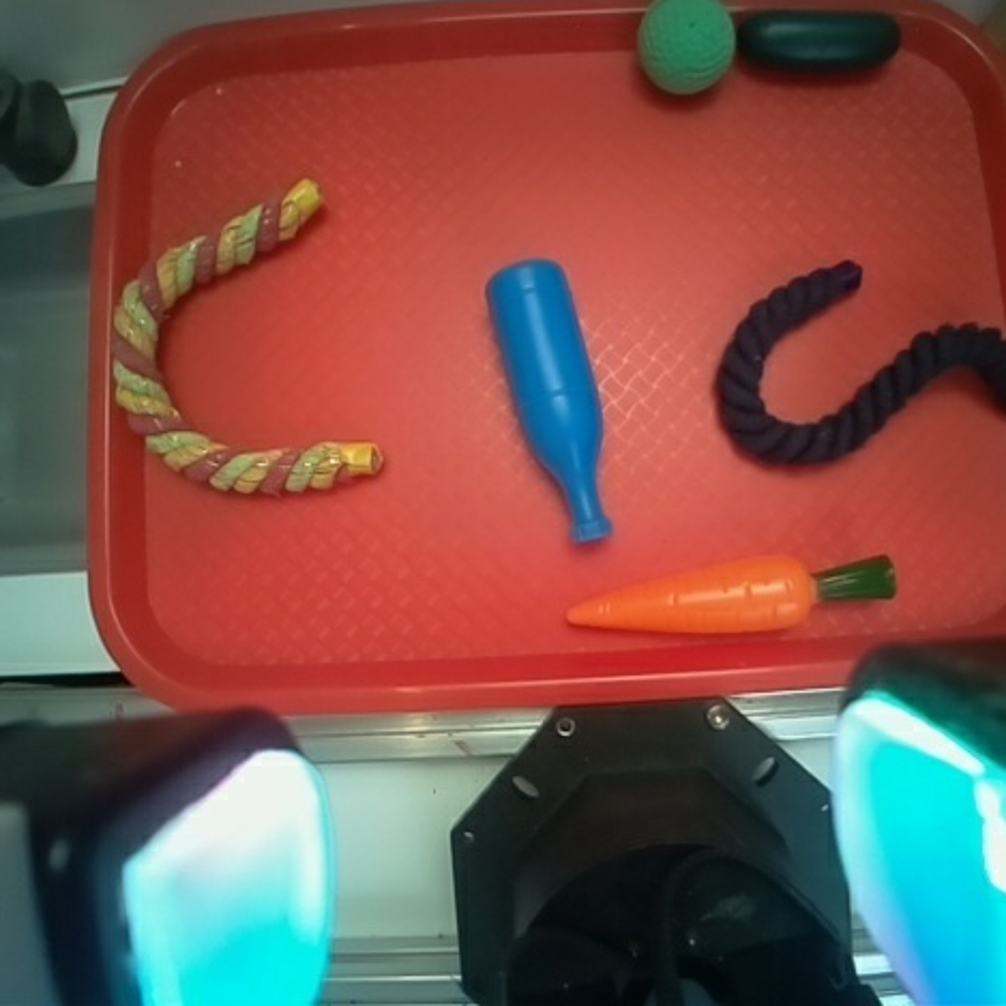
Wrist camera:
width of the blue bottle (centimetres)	3.3
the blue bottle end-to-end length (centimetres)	11.4
